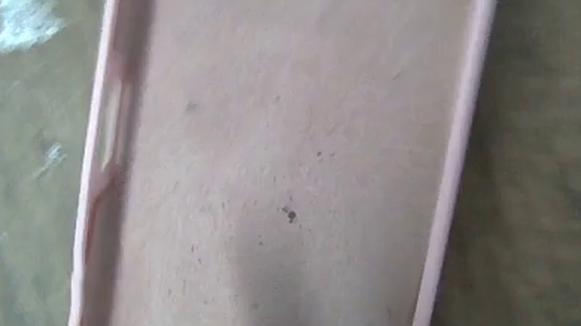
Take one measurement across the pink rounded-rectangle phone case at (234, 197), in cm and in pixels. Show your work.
Real size ≈ 8.5 cm
Endpoints: (83, 177), (449, 226)
Size in pixels = √((449 - 83)² + (226 - 177)²) = 369 px
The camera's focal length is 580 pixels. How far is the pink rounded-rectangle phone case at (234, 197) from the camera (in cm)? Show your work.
Distance = focal length × real size / size in pixels = 580 × 8.5 / 369 = 13.4 cm
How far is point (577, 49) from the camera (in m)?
0.12
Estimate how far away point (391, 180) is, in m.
0.13
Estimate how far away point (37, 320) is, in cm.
14.1
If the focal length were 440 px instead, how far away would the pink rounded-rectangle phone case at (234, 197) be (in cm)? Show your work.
Distance = focal length × real size / size in pixels = 440 × 8.5 / 369 = 10.1 cm
